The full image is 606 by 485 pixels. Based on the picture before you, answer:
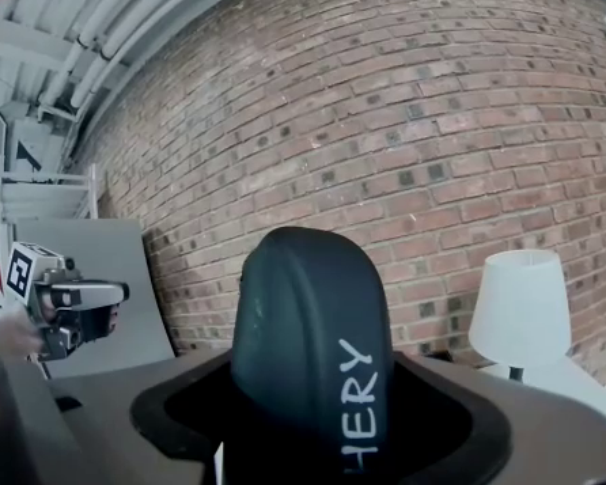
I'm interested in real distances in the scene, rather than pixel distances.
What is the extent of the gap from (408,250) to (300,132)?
0.456 meters

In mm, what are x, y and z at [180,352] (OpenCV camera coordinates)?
(-615, 531, 859)

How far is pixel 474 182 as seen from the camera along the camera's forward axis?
422 millimetres

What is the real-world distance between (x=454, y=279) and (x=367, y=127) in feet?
1.565

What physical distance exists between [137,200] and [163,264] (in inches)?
14.74

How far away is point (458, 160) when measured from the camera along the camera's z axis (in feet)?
1.419

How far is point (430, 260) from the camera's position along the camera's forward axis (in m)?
0.477

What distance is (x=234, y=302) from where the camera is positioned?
27.62 inches

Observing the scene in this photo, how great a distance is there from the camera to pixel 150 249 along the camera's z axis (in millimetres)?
865

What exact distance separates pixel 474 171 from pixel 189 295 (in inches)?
42.03

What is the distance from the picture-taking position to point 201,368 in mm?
73

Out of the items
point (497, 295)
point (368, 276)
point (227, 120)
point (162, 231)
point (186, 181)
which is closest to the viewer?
point (368, 276)

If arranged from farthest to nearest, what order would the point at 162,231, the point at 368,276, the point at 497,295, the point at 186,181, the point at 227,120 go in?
the point at 162,231, the point at 186,181, the point at 227,120, the point at 497,295, the point at 368,276

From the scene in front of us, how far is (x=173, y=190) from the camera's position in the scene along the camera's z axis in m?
0.778

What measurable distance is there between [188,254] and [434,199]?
86.4cm

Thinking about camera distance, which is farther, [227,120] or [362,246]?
[227,120]

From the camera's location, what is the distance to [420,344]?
494 mm

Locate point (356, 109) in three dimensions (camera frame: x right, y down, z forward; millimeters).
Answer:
(145, -378, 513)

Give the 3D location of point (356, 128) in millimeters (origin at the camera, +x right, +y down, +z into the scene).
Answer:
(144, -319, 518)

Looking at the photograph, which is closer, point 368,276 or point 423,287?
point 368,276

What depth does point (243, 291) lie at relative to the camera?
0.314ft

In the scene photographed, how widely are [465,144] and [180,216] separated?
99.6 centimetres

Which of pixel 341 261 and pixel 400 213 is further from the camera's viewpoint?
pixel 400 213
